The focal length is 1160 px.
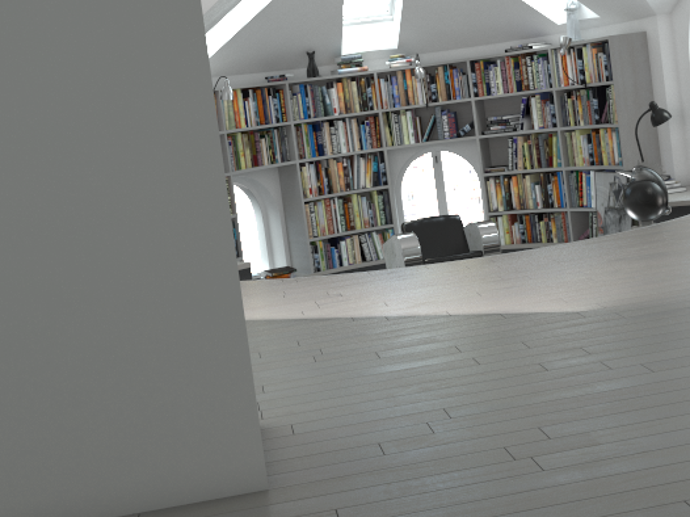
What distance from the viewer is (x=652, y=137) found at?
10.0m

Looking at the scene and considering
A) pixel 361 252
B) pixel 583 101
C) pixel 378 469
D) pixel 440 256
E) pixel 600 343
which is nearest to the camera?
pixel 378 469

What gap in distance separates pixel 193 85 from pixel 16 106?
0.48 m

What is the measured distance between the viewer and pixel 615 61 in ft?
32.5

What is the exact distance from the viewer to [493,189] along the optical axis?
11416mm

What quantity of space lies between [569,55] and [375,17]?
2.09 m

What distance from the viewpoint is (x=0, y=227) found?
3.23 meters

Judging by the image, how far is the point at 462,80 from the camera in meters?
11.4

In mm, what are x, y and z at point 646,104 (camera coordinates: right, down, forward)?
(2632, -1344, 9977)

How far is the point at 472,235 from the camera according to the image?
961 cm

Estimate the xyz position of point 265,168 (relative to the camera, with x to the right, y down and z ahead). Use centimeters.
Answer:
(-74, -85, 1095)

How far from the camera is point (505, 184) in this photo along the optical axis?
37.2 feet

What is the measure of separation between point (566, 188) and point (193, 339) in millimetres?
8032

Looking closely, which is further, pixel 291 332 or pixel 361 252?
pixel 361 252

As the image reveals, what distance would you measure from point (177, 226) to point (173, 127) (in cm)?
28

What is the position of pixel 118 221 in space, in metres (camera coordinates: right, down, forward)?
(-0.63, -0.11, 3.27)

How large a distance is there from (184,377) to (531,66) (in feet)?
27.0

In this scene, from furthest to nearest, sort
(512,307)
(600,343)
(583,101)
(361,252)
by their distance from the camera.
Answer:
(361,252) → (583,101) → (512,307) → (600,343)

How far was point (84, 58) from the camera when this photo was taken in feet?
10.5

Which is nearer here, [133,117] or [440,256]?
[133,117]

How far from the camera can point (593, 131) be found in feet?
34.5

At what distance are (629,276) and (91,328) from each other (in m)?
3.42

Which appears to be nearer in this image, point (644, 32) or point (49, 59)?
point (49, 59)
